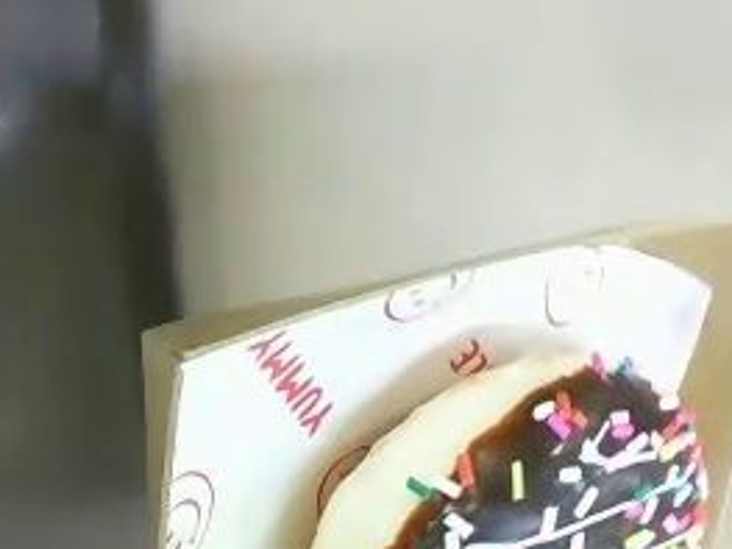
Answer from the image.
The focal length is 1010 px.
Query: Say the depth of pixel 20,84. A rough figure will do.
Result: 32cm.
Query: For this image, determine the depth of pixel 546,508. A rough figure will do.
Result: 16cm.
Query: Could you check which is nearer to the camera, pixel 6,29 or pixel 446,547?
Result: Pixel 446,547.
